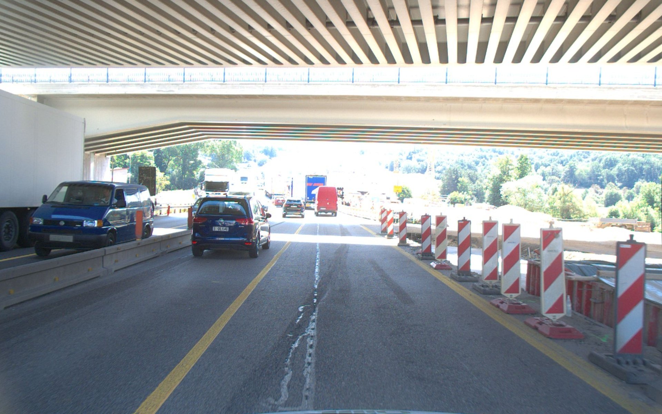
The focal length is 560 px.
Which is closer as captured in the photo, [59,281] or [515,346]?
[515,346]

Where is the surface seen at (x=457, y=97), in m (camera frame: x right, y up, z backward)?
(6.09, 5.09, -27.95)

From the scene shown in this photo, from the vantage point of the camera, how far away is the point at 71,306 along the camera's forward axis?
800cm

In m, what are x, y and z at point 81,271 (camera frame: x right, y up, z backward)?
(-4.64, -1.18, -10.12)

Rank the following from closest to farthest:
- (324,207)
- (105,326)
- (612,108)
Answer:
(105,326), (612,108), (324,207)

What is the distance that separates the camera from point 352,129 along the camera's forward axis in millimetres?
34673

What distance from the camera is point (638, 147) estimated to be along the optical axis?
34.3m

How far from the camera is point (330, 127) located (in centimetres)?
3308

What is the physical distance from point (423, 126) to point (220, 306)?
22897mm

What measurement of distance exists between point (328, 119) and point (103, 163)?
2201cm

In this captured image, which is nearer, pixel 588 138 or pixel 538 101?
pixel 538 101

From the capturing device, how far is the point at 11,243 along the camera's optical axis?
593 inches

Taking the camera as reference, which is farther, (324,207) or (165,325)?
(324,207)

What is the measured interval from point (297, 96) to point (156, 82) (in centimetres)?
930

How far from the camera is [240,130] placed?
3602 centimetres

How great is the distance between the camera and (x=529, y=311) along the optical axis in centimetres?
809

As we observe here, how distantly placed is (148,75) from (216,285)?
25511 mm

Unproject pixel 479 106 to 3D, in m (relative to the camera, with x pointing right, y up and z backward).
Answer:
(7.50, 4.87, -29.23)

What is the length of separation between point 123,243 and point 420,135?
25756 millimetres

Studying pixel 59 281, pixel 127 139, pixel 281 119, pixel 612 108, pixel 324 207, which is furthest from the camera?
pixel 324 207

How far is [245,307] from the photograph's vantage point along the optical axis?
26.8ft

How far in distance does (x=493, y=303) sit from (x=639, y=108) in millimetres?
23276

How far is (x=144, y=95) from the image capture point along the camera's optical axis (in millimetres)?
31639
